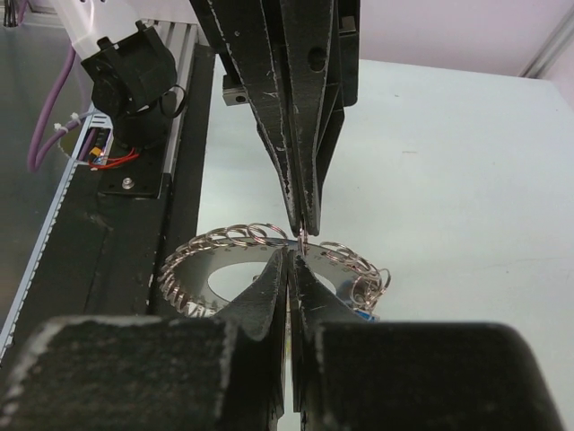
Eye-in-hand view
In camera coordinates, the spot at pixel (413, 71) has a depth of 677 millimetres.
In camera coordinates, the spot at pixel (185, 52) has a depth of 605 millimetres.
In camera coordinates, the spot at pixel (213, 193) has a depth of 452 millimetres.
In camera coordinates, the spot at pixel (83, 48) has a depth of 354 millimetres.
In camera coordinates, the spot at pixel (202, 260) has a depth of 230 millimetres.
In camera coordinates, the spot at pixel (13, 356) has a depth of 318 millimetres.
